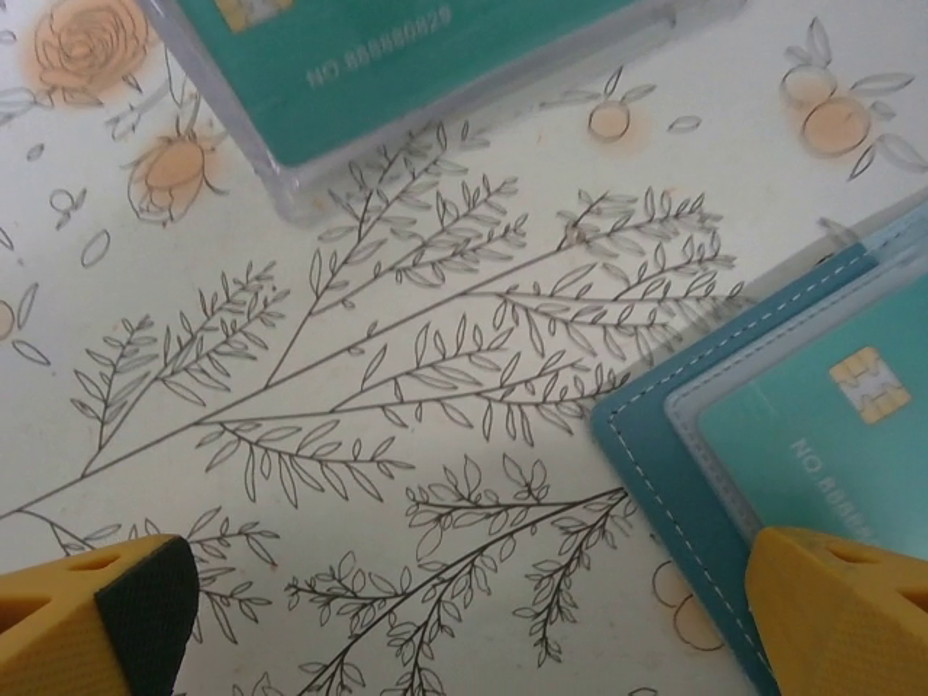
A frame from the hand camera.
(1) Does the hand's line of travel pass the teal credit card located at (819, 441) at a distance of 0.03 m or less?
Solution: no
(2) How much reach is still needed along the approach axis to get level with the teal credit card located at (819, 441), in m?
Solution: about 0.010 m
